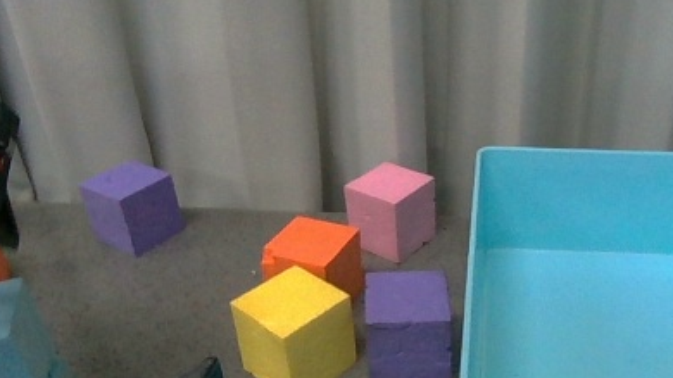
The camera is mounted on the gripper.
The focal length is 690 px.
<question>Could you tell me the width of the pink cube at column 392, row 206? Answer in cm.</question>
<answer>It's about 8.3 cm across.</answer>
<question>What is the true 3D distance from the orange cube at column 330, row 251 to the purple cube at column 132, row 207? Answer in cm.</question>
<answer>They're about 22.6 cm apart.</answer>
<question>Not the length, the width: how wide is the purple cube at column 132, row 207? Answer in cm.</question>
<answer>My estimate is 8.4 cm.</answer>
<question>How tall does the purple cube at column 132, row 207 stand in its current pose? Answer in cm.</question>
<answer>I'd say 6.2 cm.</answer>
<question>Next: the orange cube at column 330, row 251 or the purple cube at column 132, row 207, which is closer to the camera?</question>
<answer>The orange cube is closest.</answer>
